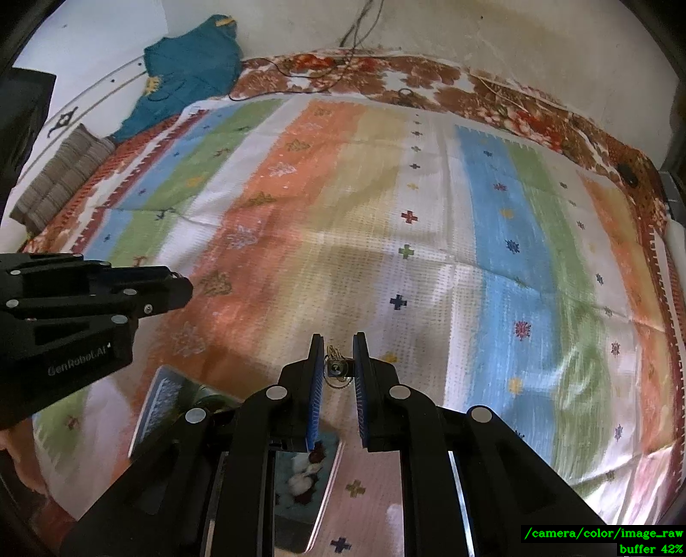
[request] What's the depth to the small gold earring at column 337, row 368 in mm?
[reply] 114
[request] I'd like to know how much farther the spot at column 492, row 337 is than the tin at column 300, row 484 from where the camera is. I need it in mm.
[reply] 63
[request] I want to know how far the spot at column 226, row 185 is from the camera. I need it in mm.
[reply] 334
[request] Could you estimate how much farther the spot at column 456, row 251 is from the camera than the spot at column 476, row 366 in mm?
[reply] 62
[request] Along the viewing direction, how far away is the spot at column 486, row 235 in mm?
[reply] 280
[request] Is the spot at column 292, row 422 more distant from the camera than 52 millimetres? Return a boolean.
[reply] true
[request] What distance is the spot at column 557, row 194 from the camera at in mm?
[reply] 343
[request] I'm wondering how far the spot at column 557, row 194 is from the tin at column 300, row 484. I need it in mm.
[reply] 558
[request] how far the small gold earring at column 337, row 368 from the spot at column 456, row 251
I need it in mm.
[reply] 208
